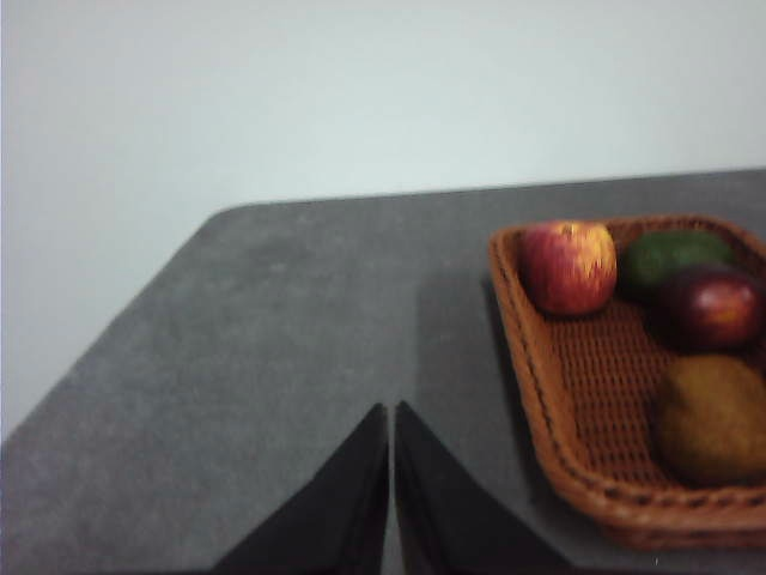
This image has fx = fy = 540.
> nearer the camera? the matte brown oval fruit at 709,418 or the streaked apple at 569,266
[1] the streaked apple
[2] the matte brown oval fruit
[2]
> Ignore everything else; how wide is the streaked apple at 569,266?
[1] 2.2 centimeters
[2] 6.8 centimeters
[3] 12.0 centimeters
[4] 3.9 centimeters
[2]
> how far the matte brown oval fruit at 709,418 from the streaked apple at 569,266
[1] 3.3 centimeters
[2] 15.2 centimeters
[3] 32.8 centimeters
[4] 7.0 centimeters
[2]
